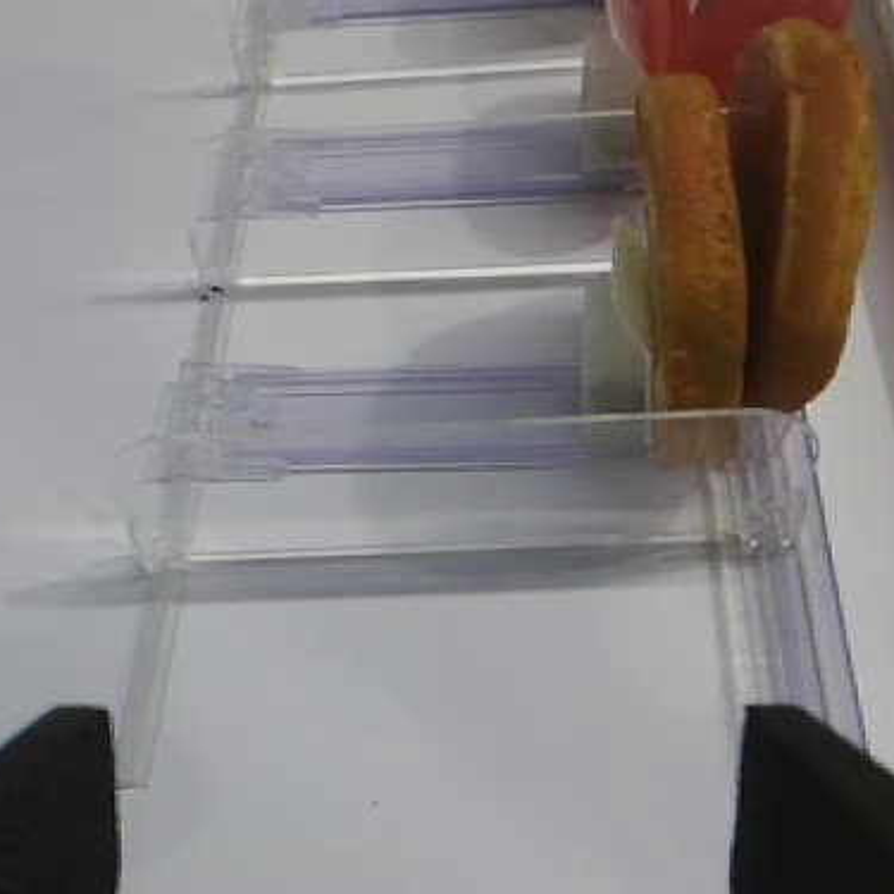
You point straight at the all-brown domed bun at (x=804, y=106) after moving 8.4 centimeters to the right and 6.0 centimeters up.
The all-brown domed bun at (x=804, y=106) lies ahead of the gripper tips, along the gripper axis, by 16.8 centimeters.
